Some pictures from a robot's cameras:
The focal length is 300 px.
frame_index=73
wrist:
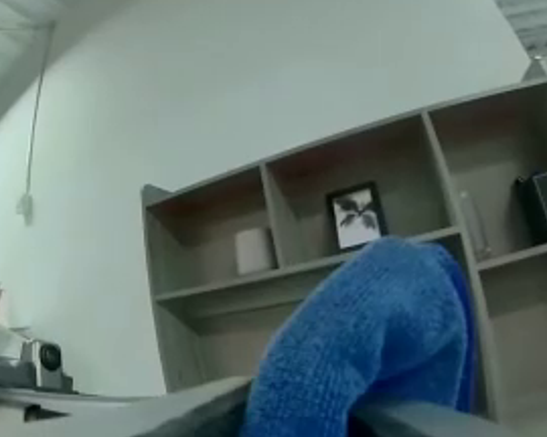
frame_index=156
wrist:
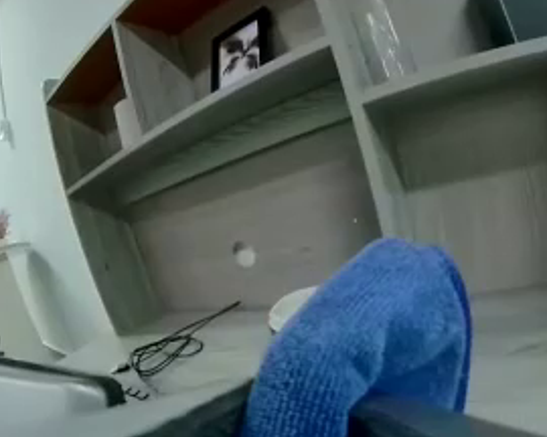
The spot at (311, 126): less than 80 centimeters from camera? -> yes
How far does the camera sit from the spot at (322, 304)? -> 8.8 centimeters
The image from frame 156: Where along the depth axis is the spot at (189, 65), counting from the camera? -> 52.8 centimeters
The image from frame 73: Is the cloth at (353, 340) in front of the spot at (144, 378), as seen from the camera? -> yes
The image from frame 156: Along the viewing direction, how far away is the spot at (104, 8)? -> 68.5 centimeters
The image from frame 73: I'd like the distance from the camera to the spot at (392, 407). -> 7.8 centimeters
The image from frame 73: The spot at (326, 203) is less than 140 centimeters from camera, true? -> yes
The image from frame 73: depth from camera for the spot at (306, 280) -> 63.3 centimeters
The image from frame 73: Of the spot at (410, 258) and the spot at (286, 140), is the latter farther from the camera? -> yes
